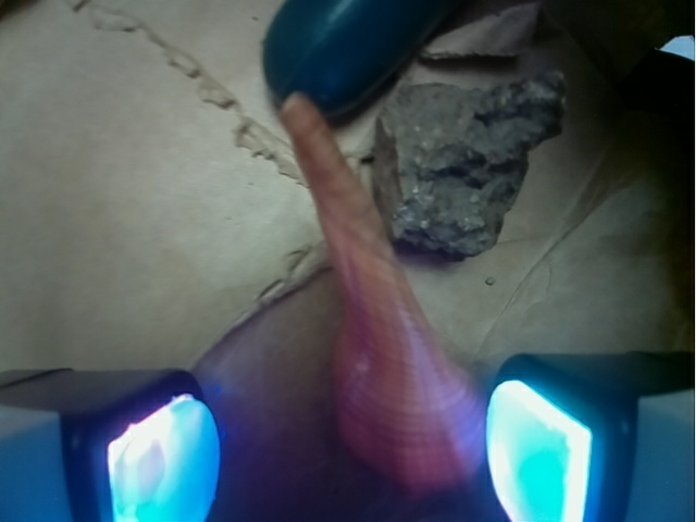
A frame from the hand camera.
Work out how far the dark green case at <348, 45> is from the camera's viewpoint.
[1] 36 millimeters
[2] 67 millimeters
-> 2
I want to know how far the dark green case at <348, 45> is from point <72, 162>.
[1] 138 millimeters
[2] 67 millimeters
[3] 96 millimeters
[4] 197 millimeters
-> 2
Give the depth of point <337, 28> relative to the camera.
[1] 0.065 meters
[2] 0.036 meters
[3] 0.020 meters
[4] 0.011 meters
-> 1
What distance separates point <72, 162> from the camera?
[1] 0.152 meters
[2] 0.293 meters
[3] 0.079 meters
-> 3
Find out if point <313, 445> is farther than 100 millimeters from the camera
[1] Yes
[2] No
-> 2
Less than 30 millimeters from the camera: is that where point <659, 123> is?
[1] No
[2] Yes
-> 1
